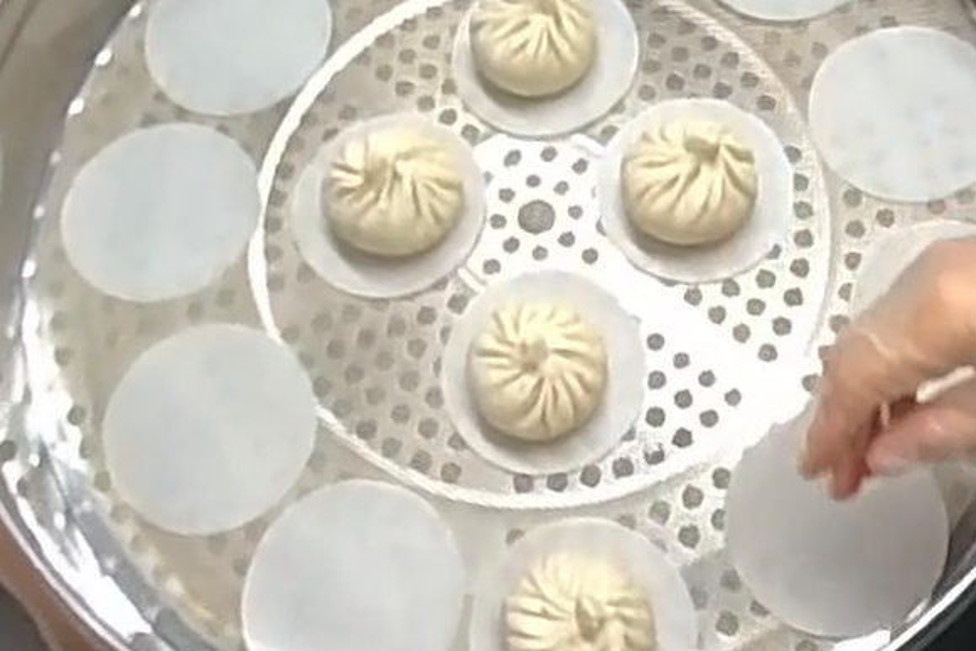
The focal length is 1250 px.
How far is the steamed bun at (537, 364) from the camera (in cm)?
56.9
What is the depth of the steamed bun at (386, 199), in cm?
60.8
